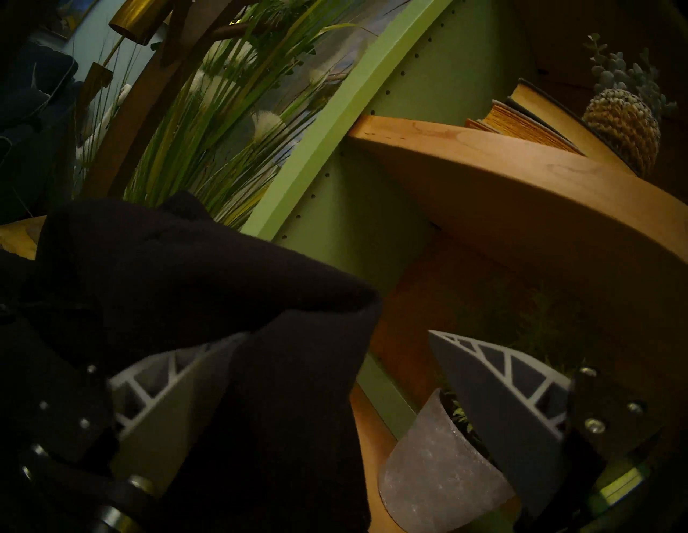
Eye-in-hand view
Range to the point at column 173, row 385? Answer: about 6.2 centimeters
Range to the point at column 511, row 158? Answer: about 14.4 centimeters
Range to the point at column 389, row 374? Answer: about 42.6 centimeters
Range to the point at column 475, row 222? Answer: about 27.5 centimeters
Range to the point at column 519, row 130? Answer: about 18.8 centimeters
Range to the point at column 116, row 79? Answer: about 109.8 centimeters
